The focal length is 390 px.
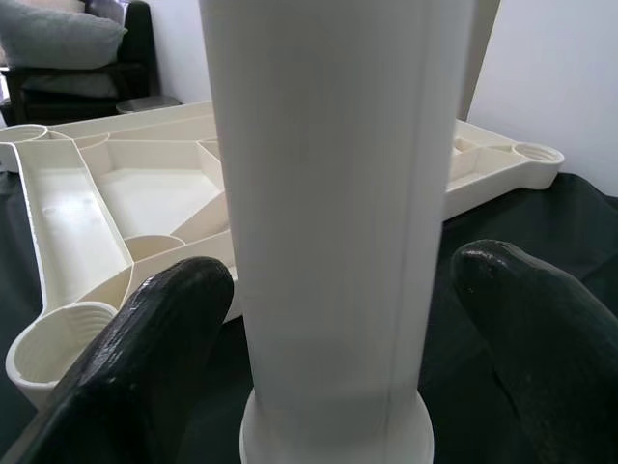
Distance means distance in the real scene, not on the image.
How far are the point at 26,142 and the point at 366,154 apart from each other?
0.44m

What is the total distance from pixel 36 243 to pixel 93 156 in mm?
180

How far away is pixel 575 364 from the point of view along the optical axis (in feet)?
0.20

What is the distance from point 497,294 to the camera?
83 mm

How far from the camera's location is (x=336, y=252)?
0.243 feet

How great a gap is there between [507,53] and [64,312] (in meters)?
0.54

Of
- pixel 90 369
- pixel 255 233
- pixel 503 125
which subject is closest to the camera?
pixel 90 369

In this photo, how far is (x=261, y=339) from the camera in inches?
3.75

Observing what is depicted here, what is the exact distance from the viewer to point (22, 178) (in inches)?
13.03

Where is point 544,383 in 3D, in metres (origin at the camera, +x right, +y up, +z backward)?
(0.041, -0.028, -0.067)

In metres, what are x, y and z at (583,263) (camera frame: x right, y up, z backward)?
(0.232, -0.034, -0.327)

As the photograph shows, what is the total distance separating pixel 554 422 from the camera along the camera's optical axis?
0.213 ft

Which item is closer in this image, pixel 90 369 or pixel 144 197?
pixel 90 369

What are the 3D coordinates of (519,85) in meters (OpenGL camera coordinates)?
(0.265, 0.171, -0.486)

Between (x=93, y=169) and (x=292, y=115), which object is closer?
(x=292, y=115)

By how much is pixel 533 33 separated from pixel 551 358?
51.5cm

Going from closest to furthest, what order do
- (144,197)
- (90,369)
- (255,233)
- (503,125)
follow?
(90,369) < (255,233) < (144,197) < (503,125)

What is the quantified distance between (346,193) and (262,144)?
0.02m

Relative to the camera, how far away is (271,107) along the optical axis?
6.6cm

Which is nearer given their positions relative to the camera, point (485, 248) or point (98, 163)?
point (485, 248)

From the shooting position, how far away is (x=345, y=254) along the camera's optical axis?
75 mm

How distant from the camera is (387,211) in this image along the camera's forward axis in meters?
0.07

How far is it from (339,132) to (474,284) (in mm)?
51
